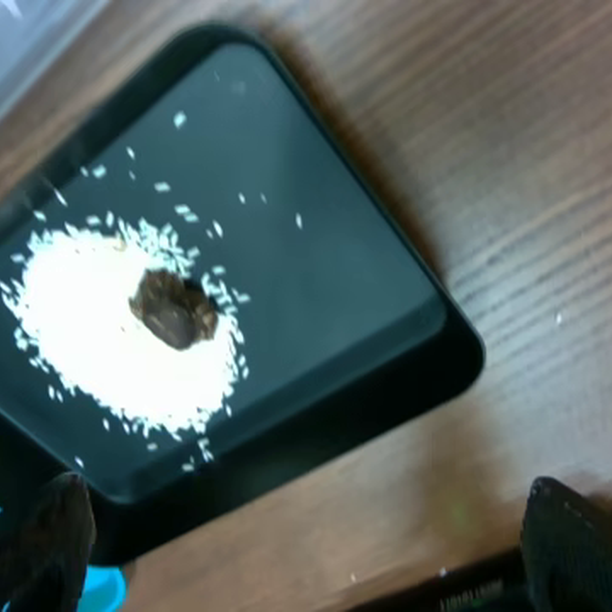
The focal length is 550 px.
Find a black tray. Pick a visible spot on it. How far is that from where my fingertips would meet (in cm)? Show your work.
Where the fingertips would meet: pixel (303, 506), depth ≈ 9.5 cm
Black tray: pixel (364, 349), depth ≈ 28.8 cm
Ahead = object depth - fingertip depth = 28.8 - 9.5 = 19.3 cm
Right of the fingertips ≈ 3.2 cm
Down from the fingertips ≈ -1.1 cm
Straight-line distance = √(ahead² + right² + down²) = √(19.3² + 3.2² + (-1.1)²) = 19.6 cm
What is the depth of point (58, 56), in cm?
22.7
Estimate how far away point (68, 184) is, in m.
0.253
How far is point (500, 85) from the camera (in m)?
0.223
